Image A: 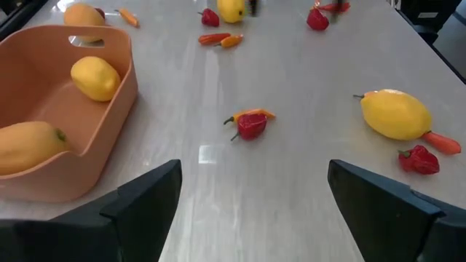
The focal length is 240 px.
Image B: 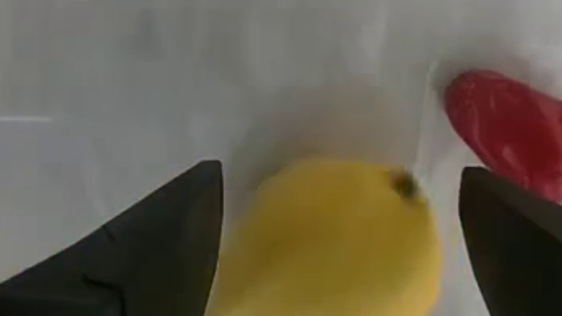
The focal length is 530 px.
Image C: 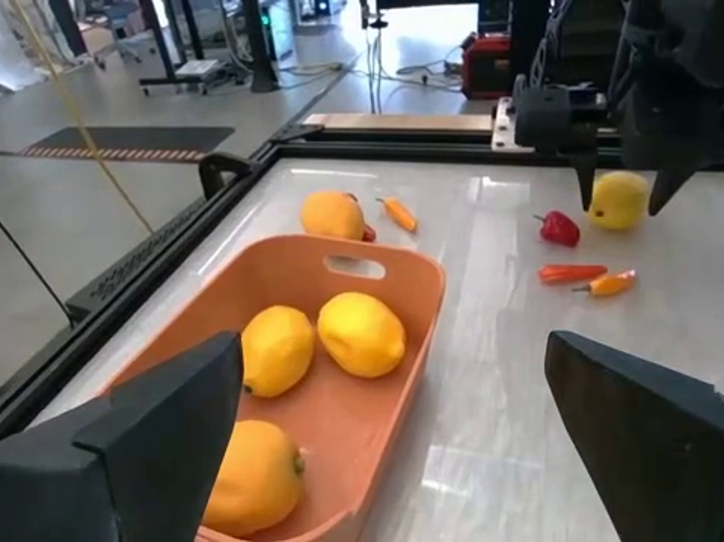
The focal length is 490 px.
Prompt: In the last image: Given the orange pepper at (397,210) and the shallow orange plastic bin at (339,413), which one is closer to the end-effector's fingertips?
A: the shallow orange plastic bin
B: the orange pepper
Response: A

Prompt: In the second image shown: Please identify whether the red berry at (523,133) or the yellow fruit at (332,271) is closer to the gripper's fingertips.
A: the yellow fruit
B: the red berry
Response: A

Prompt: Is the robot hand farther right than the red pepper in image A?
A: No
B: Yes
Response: A

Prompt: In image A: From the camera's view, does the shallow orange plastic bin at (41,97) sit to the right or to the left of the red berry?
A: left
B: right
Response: A

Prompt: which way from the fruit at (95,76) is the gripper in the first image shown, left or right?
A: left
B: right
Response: B

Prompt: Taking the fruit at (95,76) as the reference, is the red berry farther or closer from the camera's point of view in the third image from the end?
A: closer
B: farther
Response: B

